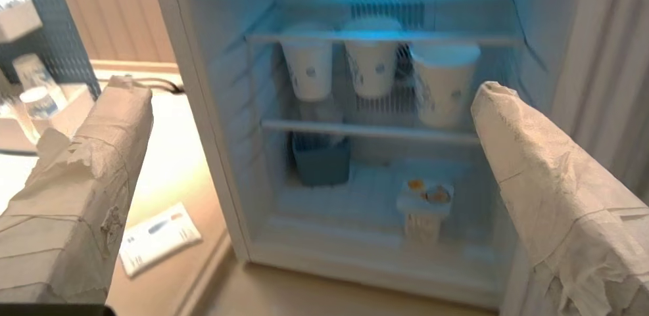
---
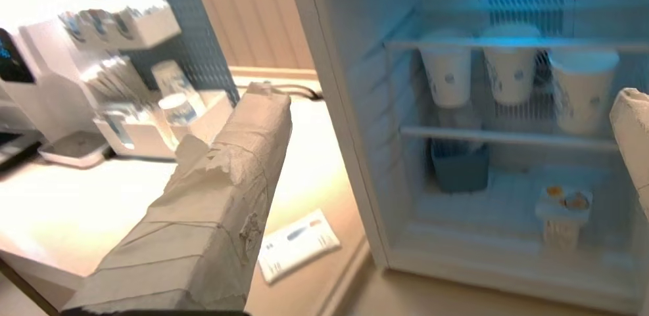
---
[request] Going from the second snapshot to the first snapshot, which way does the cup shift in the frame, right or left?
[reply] left
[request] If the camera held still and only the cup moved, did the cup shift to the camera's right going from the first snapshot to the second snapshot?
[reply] yes
